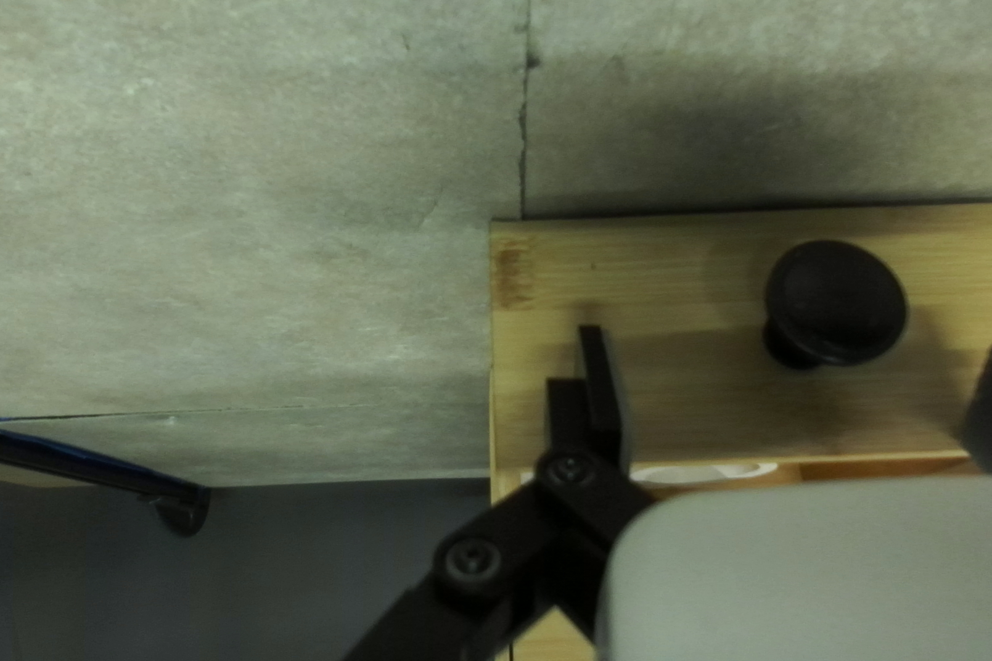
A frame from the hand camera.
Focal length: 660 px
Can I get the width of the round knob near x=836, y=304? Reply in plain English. The breadth of the round knob near x=836, y=304 is about 3.2 centimeters.
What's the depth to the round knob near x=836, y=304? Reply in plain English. The camera sees the round knob near x=836, y=304 at a depth of 15.4 centimeters.
